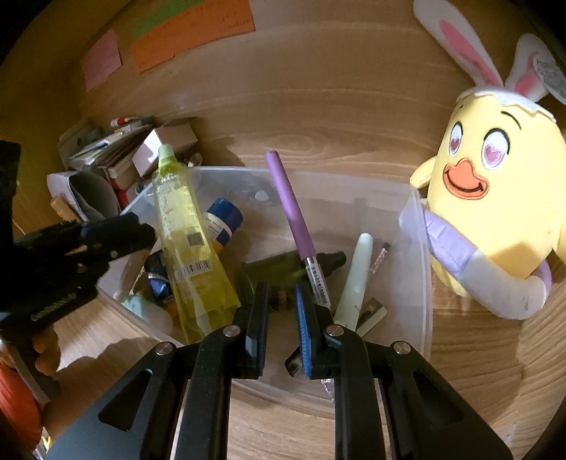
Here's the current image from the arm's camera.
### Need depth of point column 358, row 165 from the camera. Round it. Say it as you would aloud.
Twenty-five centimetres.

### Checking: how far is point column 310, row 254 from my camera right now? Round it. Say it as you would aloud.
Fourteen centimetres.

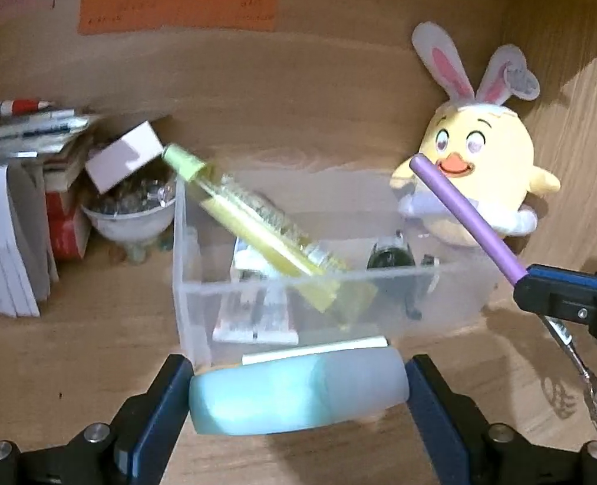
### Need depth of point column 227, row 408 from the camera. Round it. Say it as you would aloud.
Ten centimetres.

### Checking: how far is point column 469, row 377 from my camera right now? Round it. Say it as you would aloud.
Twenty-five centimetres.

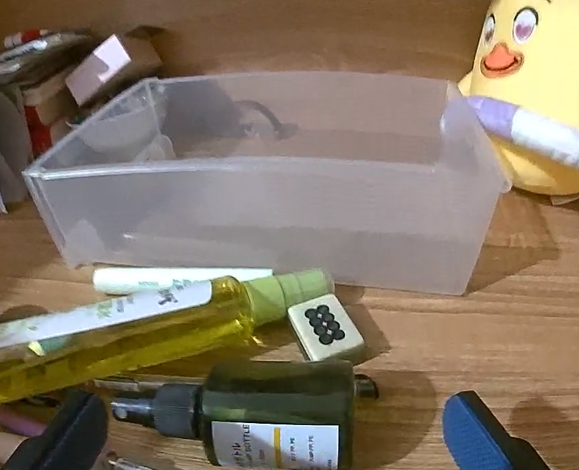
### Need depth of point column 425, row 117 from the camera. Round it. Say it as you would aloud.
Thirty-one centimetres.

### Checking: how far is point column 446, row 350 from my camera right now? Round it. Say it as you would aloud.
Eighteen centimetres.

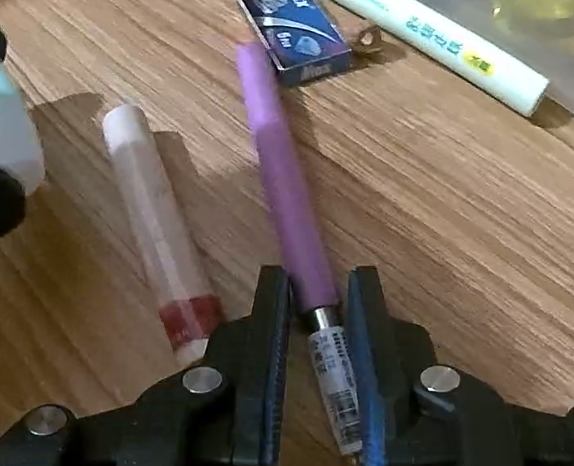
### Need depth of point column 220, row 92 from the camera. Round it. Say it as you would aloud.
Seventeen centimetres.

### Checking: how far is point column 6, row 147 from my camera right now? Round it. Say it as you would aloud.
Eleven centimetres.

